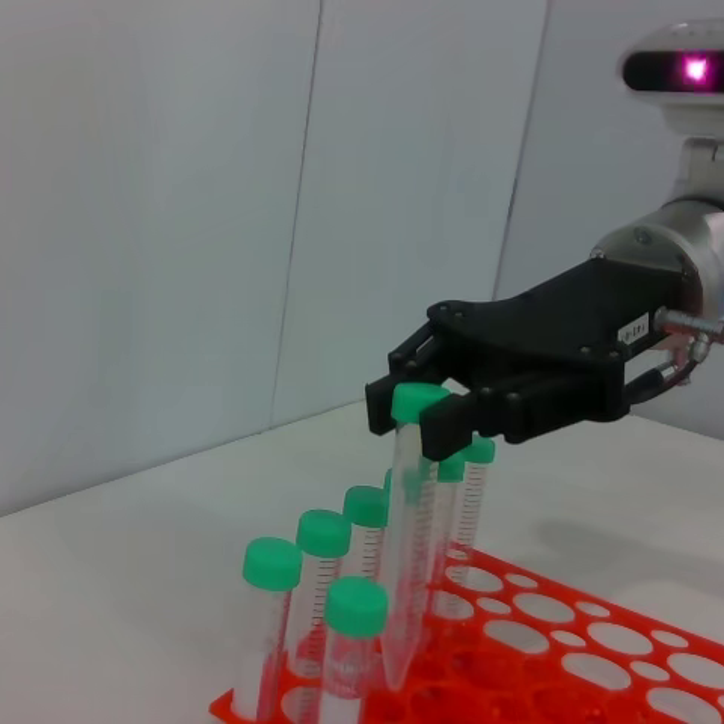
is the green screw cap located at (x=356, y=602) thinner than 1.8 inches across yep
